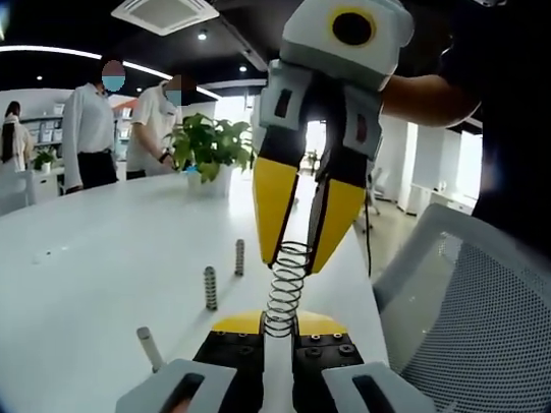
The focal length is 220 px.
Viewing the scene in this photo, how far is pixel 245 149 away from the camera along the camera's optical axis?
2.726 ft

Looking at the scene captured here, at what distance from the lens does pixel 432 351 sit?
0.471 ft

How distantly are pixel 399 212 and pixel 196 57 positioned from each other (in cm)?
556.9

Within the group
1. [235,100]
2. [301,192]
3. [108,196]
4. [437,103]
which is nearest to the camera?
[437,103]

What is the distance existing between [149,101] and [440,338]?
1.692 meters

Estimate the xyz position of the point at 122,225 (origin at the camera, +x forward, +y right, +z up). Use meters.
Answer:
(0.443, -0.386, -0.045)

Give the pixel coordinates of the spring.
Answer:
(284, 289)

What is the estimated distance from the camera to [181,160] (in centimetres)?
79.9

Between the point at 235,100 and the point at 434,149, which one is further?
the point at 235,100

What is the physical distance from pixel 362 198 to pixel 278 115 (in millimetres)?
63

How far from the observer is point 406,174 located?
14.005 ft

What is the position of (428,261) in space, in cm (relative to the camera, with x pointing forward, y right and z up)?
(24.2, 21.7, -7.8)

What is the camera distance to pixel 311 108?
5.36 inches

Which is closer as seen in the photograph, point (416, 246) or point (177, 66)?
point (416, 246)

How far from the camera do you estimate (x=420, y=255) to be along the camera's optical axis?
0.257 m

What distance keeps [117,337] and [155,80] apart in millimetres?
5490

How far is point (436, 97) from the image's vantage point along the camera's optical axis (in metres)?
0.217

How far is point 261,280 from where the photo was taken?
31.3 cm
